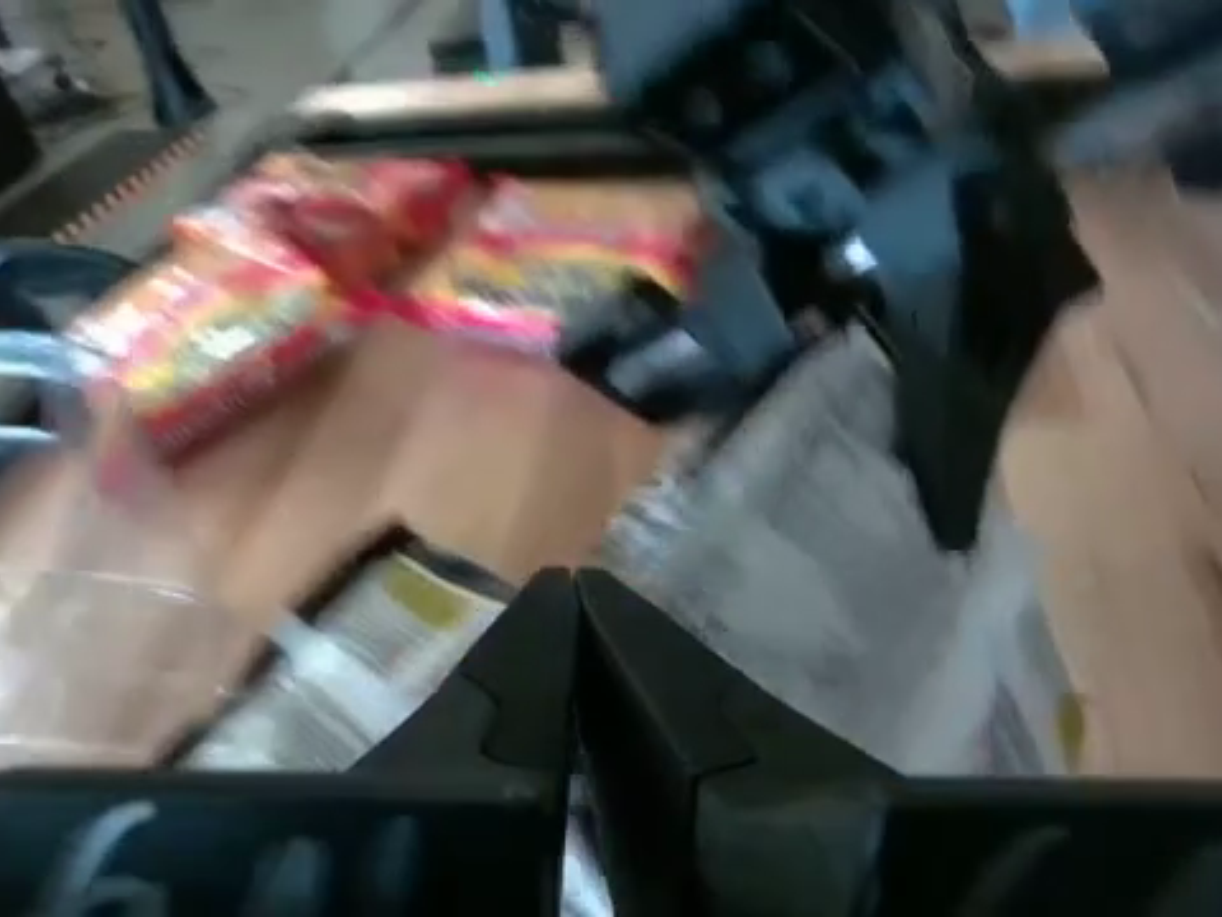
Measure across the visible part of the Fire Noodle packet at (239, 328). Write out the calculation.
True size ≈ 9.6 cm
Edges: (128, 403), (319, 276)
Apparent size = √((319 − 128)² + (403 − 276)²) = 229 px
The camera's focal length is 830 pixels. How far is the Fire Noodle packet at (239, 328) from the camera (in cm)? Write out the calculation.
Distance = focal length × true size ÷ apparent size = 830 × 9.6 ÷ 229 = 34.8 cm
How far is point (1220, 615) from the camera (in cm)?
23.1
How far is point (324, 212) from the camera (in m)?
0.422
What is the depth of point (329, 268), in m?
0.363
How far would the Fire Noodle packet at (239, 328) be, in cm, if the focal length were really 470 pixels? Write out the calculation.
Distance = focal length × true size ÷ apparent size = 470 × 9.6 ÷ 229 = 19.7 cm
